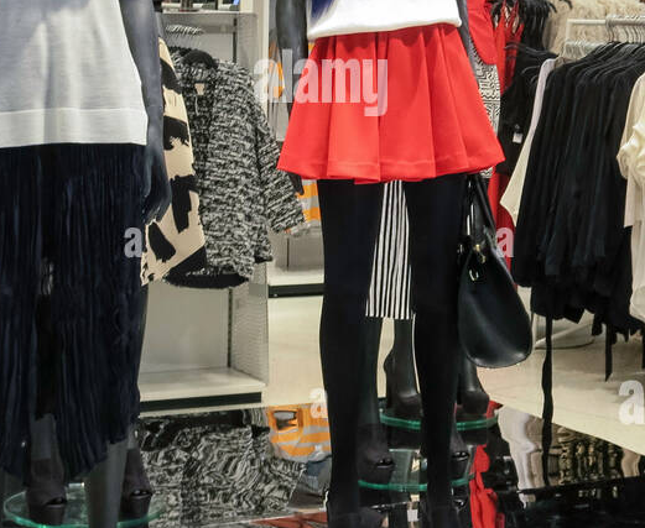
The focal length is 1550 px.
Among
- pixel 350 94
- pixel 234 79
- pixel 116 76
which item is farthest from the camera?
pixel 234 79

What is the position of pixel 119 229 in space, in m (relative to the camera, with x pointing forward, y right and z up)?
(2.55, -0.33, 0.06)

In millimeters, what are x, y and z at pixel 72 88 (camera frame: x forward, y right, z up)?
(2442, -395, 278)

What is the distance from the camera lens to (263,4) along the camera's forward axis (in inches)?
283

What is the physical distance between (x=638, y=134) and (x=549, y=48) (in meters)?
2.46

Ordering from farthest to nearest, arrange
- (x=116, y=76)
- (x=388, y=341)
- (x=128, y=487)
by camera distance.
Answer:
(x=388, y=341)
(x=128, y=487)
(x=116, y=76)

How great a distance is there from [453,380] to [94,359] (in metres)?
0.88

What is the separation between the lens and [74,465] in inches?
101

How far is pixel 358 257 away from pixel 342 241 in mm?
48

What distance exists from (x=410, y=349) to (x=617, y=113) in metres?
1.11

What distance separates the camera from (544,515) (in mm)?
3721

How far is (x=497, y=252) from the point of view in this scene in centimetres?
316

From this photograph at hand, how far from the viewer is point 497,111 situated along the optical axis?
492 cm

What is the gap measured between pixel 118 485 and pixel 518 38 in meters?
4.84

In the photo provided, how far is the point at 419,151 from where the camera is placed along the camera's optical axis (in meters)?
3.00

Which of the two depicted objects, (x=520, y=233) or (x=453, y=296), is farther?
(x=520, y=233)

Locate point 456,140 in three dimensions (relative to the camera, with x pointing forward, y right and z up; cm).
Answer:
(302, 26, 24)

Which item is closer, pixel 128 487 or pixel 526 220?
pixel 128 487

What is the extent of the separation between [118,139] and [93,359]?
1.21 ft

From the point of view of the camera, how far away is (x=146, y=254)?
3.79 m

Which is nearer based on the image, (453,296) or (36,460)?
(453,296)

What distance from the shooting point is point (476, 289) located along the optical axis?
3.14 metres

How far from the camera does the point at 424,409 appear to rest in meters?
3.19
